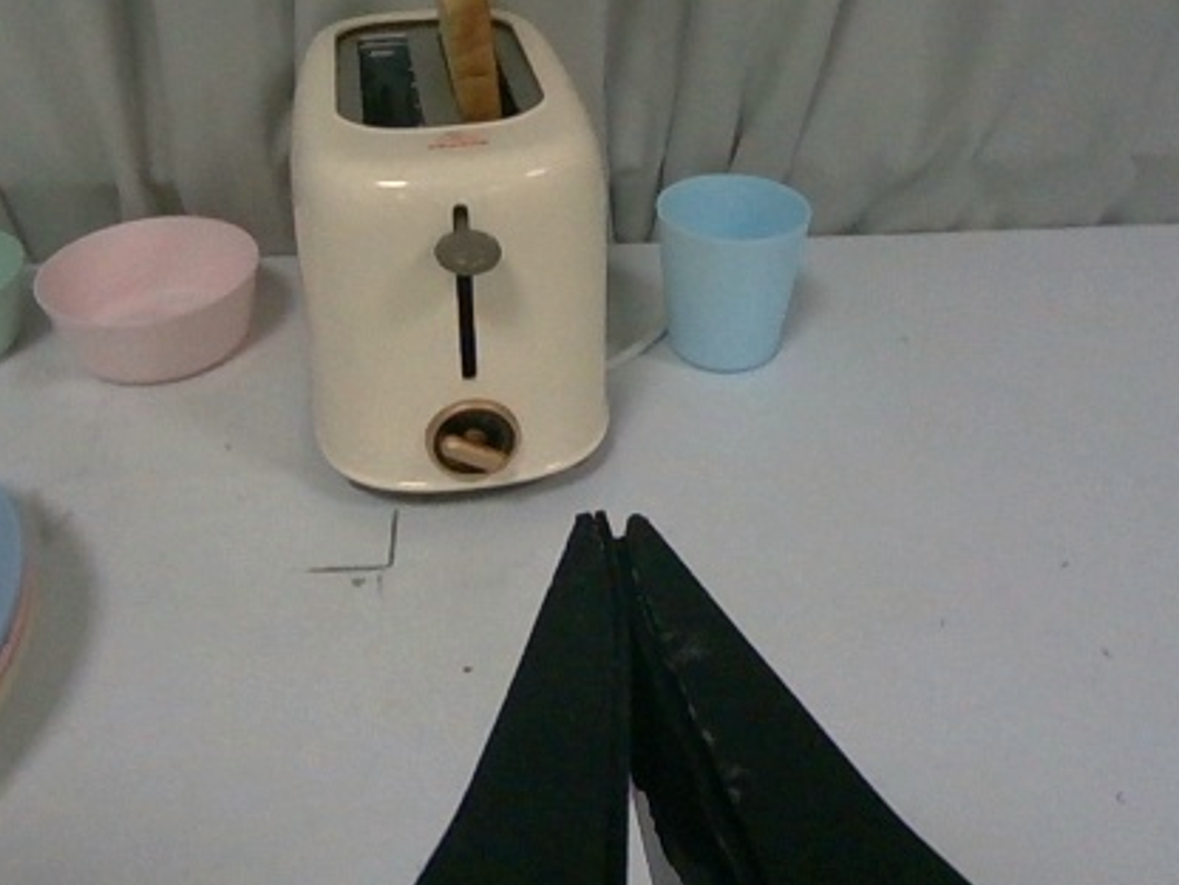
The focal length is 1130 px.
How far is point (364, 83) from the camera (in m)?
0.528
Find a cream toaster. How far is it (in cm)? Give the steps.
Pixel: (452, 239)
Edges: (301, 263), (603, 239)
Size in the image = sqrt((603 - 301)^2 + (263 - 239)^2) = 303 px
Actual size: about 12.4 cm
Distance = focal length * actual size / size in the image = 1130 * 12.4 / 303 = 46.2 cm
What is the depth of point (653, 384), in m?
0.584
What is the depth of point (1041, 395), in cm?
56.8
